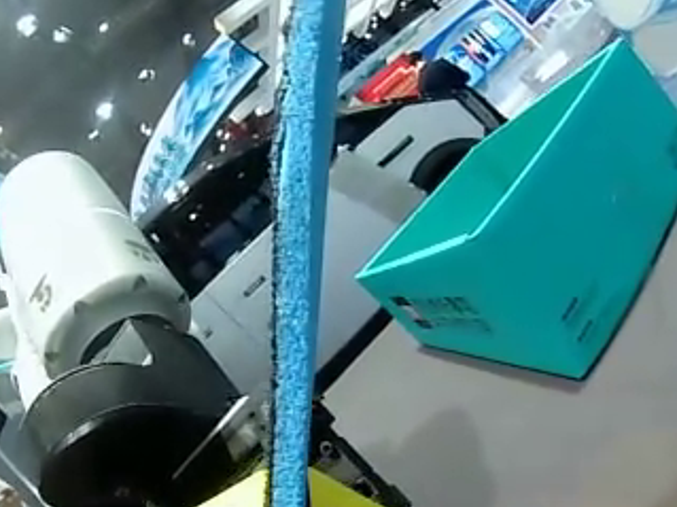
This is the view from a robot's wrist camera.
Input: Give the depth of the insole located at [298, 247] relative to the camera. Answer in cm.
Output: 7.0 cm.
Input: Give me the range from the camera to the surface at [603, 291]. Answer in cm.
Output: 30.0 cm.
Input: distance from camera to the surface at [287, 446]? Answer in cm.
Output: 7.1 cm.
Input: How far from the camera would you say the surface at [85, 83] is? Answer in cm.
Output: 552.5 cm.
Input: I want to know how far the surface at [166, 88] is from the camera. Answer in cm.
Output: 681.8 cm.
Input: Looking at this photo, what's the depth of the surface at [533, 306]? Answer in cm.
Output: 29.1 cm.
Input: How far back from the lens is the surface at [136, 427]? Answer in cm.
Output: 15.0 cm.
